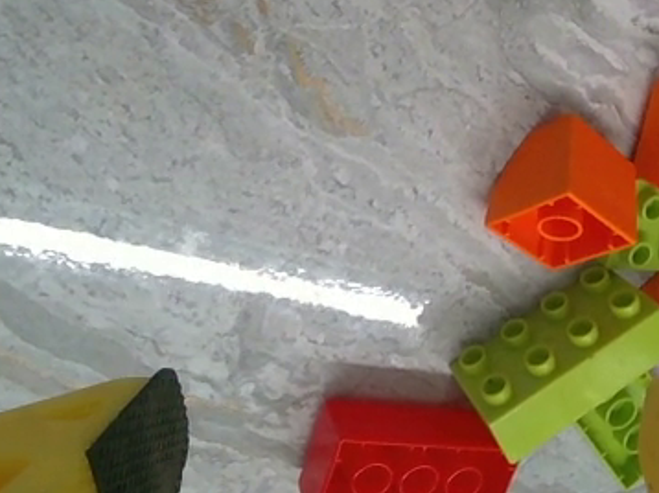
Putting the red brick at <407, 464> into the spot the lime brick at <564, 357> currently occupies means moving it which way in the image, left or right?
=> right
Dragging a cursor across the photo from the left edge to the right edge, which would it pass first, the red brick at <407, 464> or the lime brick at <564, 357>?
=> the red brick
